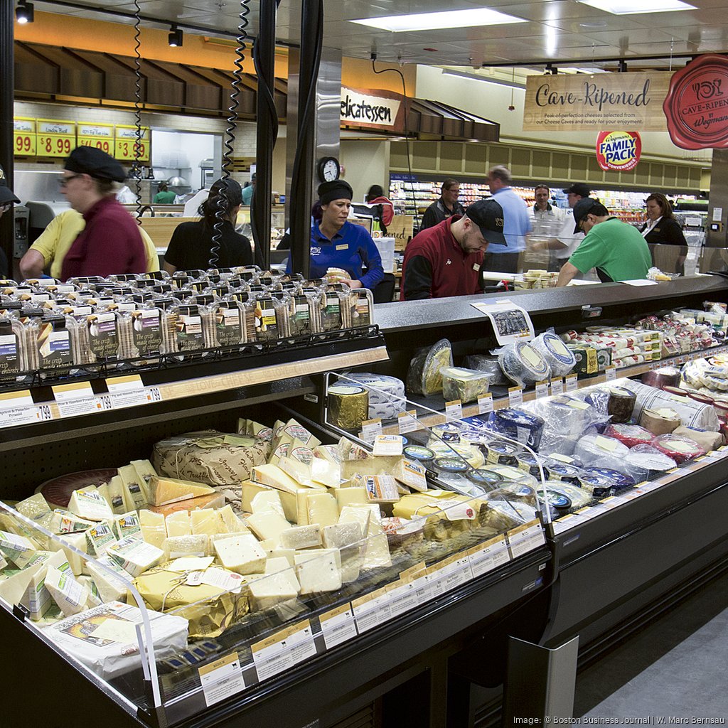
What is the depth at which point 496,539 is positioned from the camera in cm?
219

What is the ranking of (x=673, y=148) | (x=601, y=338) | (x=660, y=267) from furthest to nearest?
(x=673, y=148) → (x=660, y=267) → (x=601, y=338)

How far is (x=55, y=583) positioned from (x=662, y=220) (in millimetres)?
6910

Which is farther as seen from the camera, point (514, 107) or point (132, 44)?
point (514, 107)

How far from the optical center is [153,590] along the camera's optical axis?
1.72 metres

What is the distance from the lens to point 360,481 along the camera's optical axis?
2.30 meters

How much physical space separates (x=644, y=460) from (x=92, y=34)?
8.49m

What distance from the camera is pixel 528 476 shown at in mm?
2375

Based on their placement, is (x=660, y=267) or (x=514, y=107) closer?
(x=660, y=267)

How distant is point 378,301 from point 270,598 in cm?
504

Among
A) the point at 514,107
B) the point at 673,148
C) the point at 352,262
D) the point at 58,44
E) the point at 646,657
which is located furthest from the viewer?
the point at 673,148

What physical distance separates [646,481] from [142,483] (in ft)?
5.61

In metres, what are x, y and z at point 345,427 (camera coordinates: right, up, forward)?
(-0.06, -0.20, 2.65)

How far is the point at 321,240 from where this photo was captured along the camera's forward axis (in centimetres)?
512

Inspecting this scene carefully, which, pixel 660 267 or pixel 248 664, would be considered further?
pixel 660 267

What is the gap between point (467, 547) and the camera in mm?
2129

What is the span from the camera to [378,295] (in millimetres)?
6367

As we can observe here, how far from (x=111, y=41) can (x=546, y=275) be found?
5.80 meters

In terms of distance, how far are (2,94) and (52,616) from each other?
6.34ft

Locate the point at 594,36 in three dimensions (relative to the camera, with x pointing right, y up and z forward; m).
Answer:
(1.99, 2.82, 7.39)

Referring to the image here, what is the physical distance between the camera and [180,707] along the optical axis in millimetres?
1477

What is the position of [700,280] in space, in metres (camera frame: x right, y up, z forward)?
(2.04, 0.51, 5.20)

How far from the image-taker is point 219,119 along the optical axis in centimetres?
1159
